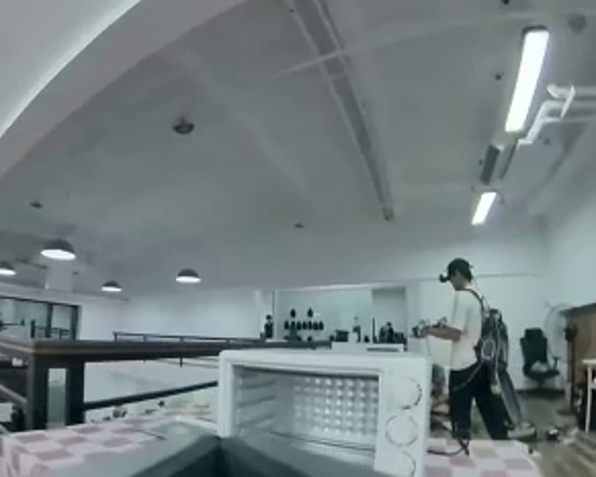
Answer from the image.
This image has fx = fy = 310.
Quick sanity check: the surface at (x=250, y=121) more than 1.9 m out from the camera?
Yes.
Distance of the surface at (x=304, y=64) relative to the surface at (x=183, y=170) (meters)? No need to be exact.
I'd say 2.8 m.
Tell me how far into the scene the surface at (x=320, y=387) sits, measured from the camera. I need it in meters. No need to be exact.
0.8 m or so.
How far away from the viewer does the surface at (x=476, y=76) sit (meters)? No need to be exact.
Somewhere near 2.9 m.
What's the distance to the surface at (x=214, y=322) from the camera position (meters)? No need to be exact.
The surface at (x=214, y=322) sits about 5.4 m away.
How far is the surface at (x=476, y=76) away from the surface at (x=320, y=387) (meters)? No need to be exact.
It's about 3.3 m.
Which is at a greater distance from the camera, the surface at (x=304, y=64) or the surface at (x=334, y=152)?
Looks like the surface at (x=334, y=152).
